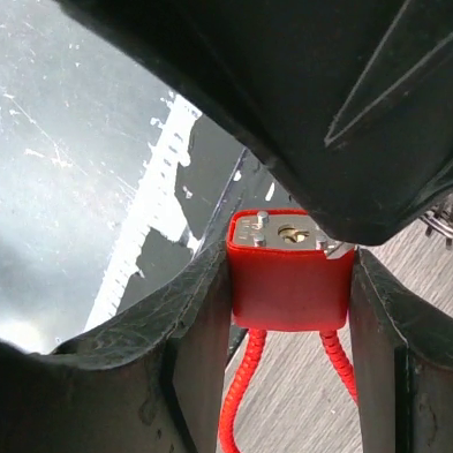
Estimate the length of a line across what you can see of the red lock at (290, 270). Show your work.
Real size ≈ 3.4 cm
Edge pixels: (288, 209), (292, 331)
Size in pixels = sqrt((292 - 288)^2 + (331 - 209)^2) = 122 px
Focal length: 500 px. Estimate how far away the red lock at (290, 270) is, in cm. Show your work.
Depth = focal length * real size / size in pixels = 500 * 3.4 / 122 = 13.9 cm
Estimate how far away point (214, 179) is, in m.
0.349
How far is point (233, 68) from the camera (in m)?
0.061
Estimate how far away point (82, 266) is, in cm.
43.1
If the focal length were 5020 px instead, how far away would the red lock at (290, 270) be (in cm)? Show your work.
Depth = focal length * real size / size in pixels = 5020 * 3.4 / 122 = 139.9 cm
